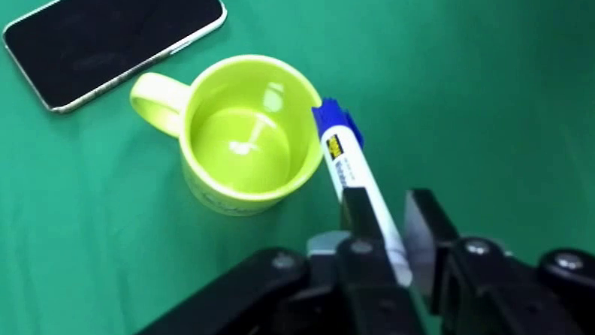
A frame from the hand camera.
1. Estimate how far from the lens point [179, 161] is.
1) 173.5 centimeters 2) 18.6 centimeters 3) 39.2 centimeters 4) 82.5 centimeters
3) 39.2 centimeters
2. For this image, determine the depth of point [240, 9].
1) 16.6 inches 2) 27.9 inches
1) 16.6 inches
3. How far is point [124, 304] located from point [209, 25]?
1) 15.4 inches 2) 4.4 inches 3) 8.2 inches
3) 8.2 inches
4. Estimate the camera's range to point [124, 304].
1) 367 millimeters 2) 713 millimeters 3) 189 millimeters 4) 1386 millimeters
1) 367 millimeters
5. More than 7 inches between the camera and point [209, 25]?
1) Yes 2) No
1) Yes
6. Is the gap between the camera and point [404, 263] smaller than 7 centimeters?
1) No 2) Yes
1) No
